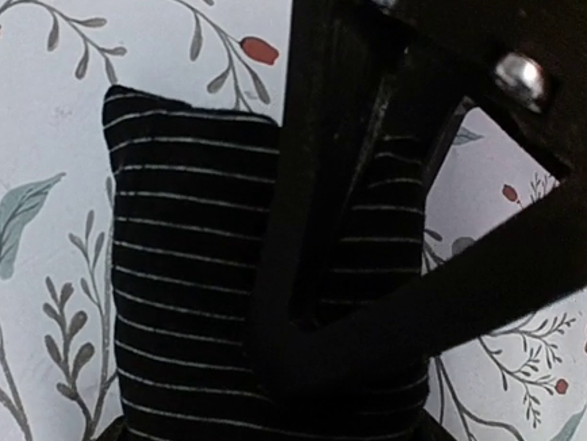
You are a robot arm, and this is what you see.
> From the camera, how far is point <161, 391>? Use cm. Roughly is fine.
Its depth is about 8 centimetres.
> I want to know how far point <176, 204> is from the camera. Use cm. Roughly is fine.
The depth is 8 centimetres.
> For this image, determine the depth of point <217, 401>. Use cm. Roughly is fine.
That's 8 centimetres.
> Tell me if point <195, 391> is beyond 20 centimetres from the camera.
no
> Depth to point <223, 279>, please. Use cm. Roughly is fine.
Approximately 8 centimetres.
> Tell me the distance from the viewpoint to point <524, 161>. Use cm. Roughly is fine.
I'd estimate 16 centimetres.
